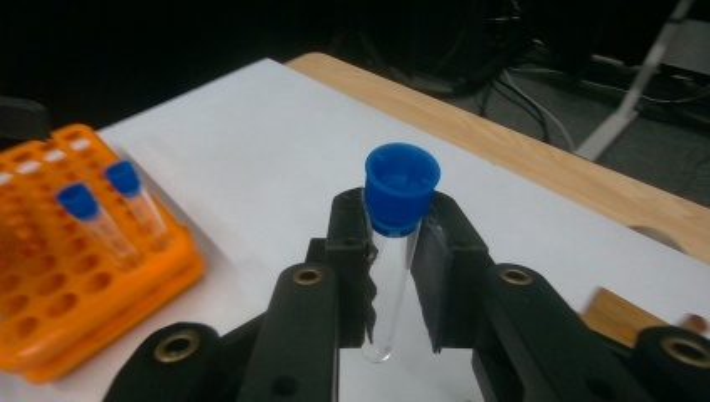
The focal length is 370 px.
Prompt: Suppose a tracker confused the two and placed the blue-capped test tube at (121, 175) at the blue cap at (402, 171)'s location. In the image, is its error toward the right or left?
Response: right

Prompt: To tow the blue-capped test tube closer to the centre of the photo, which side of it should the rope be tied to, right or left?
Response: right

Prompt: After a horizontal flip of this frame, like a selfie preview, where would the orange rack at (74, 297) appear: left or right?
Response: right

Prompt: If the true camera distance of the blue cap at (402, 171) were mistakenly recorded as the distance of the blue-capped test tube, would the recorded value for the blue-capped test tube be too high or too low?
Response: too low

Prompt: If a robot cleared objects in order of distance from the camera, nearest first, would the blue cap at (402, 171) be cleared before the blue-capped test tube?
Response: yes

